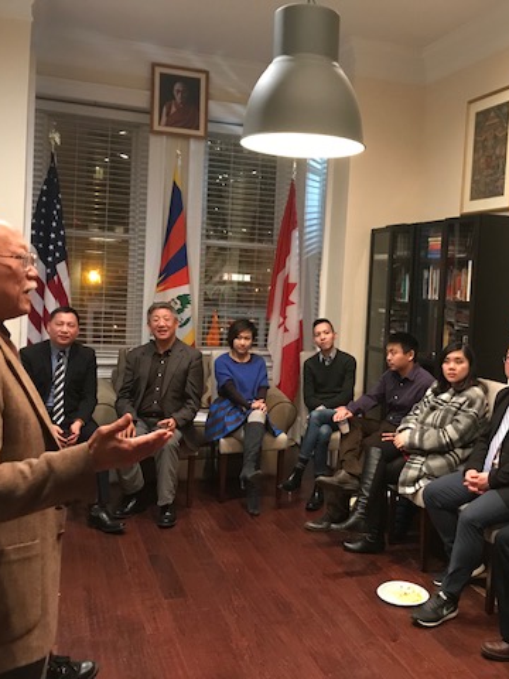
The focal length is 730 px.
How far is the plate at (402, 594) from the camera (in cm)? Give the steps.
Opposite edges: (375, 591), (429, 596)
Physical size ≈ 26.0 cm
Size in pixels = sqrt((429 - 375)^2 + (596 - 591)^2) = 54 px
Depth = focal length * physical size / size in pixels = 730 * 26.0 / 54 = 351.5 cm
